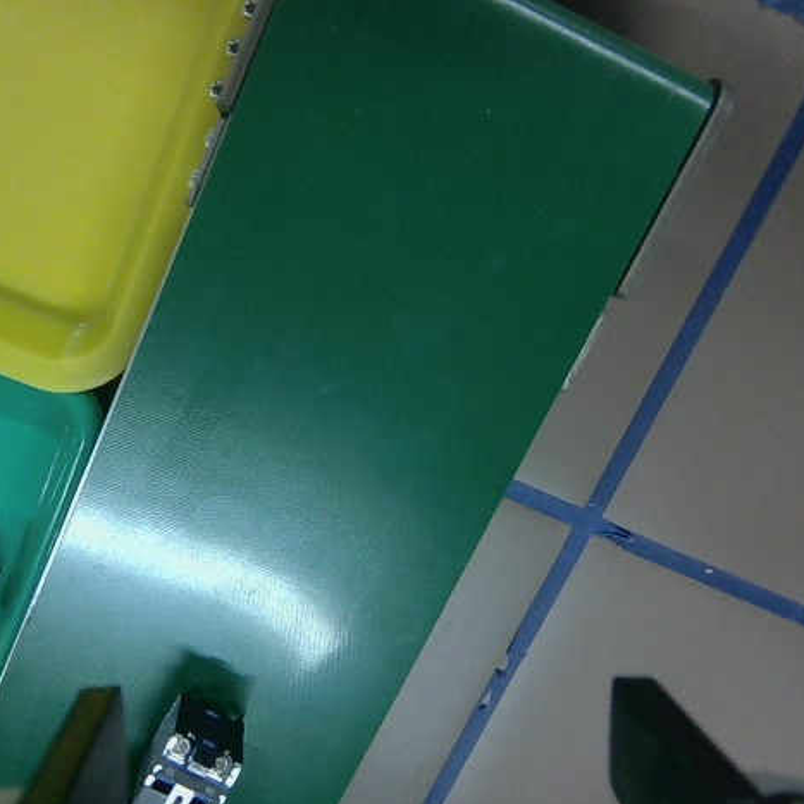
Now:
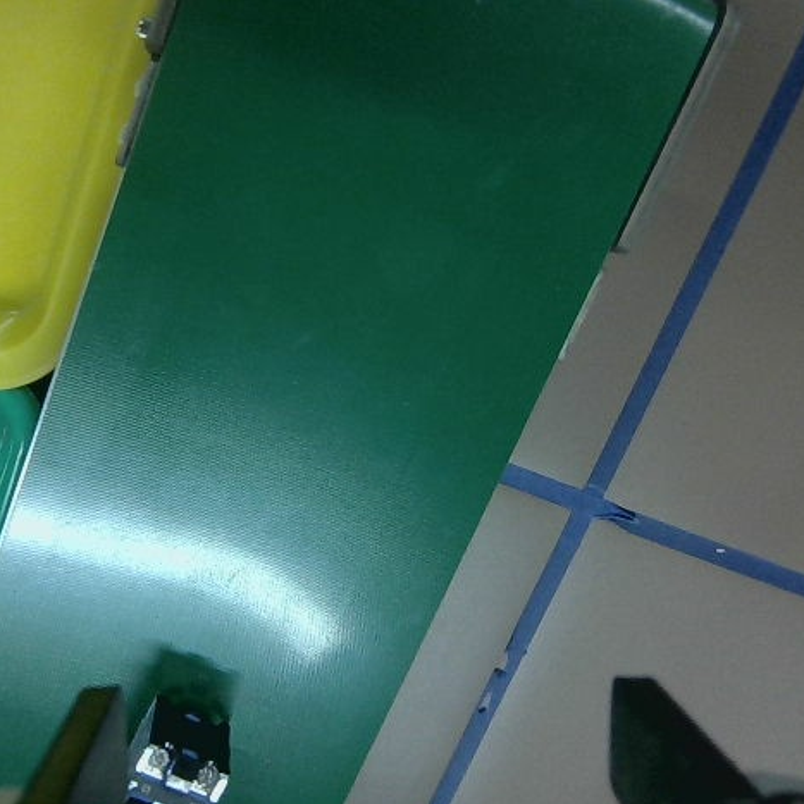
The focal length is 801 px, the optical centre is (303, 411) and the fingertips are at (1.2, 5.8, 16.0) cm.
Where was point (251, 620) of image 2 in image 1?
[268, 630]
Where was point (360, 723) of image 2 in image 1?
[359, 727]
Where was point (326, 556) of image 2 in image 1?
[335, 578]
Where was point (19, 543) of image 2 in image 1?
[71, 552]
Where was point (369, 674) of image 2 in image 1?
[369, 683]
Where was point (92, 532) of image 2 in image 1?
[134, 547]
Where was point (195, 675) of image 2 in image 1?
[215, 677]
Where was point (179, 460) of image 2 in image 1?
[213, 488]
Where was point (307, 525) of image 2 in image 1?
[320, 550]
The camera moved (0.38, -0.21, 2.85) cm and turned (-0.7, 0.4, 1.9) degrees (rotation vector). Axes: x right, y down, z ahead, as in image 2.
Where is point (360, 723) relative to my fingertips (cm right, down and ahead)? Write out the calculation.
Match in image 1: (359, 727)
Lens distortion: small
With the camera's turn undone = (359, 727) rotated by (0.7, -0.4, -1.9) degrees = (363, 714)
Disparity in y = 714 - 723 = -9 px, too small to triangulate
Depth ≈ 29.1 cm
Right of the camera = (x - centre x) × depth / focal length = (360 - 303) × 29.1 / 801 = 2.1 cm
Down from the camera = (y - centre y) × depth / focal length = (723 - 411) × 29.1 / 801 = 11.3 cm
Offset = (right, down, depth) - fingertips = (2.1, 11.3, 29.1) - (1.2, 5.8, 16.0) = (0.9, 5.5, 13.1) cm
Would the fingertips close on that exact spot? no
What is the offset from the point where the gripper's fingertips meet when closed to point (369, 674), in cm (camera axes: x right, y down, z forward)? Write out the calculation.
Match in image 1: (369, 683)
Lens distortion: small
With the camera's turn undone = (369, 683) rotated by (0.7, -0.4, -1.9) degrees = (372, 670)
Disparity in y = 670 - 674 = -4 px, too small to triangulate
Depth ≈ 28.6 cm
Right of the camera = (x - centre x) × depth / focal length = (369 - 303) × 28.6 / 801 = 2.4 cm
Down from the camera = (y - centre y) × depth / focal length = (674 - 411) × 28.6 / 801 = 9.4 cm
Offset = (right, down, depth) - fingertips = (2.4, 9.4, 28.6) - (1.2, 5.8, 16.0) = (1.2, 3.6, 12.6) cm
Would the fingertips close on that exact spot? no
